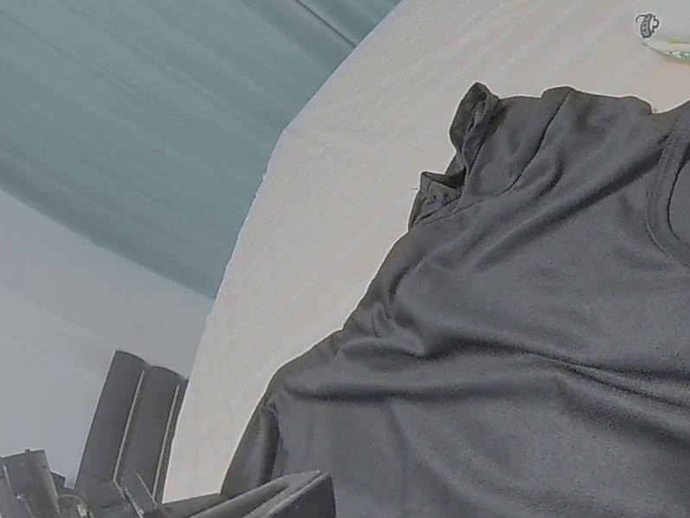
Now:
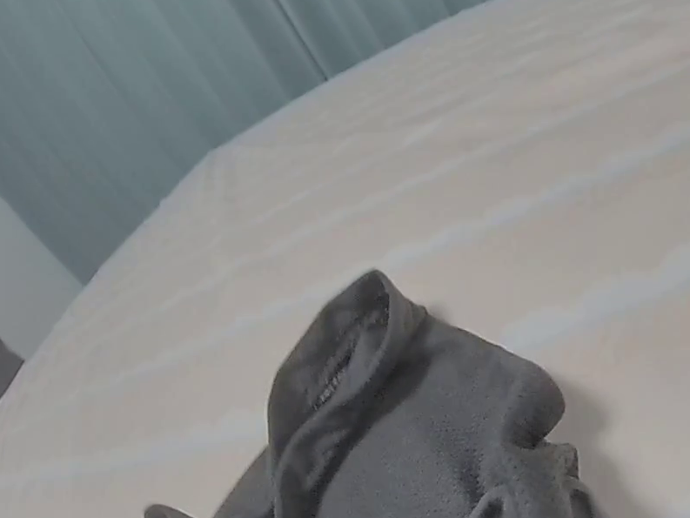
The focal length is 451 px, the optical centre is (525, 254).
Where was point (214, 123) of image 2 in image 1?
[272, 114]
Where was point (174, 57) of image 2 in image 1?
[221, 73]
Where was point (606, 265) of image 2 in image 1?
[564, 48]
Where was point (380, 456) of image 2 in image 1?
[502, 119]
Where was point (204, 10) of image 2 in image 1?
[235, 26]
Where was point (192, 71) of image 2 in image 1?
[241, 78]
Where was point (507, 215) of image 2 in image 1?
[525, 51]
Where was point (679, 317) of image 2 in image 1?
[588, 50]
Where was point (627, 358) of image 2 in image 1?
[573, 67]
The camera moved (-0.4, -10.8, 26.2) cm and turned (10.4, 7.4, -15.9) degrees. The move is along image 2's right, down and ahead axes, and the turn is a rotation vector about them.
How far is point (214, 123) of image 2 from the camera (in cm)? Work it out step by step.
Same point in image 1: (272, 114)
Lens distortion: too large to triangulate
Estimated depth ~ 128.4 cm
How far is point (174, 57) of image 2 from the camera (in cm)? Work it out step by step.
Same point in image 1: (221, 73)
Lens distortion: too large to triangulate
Estimated depth ~ 113.2 cm
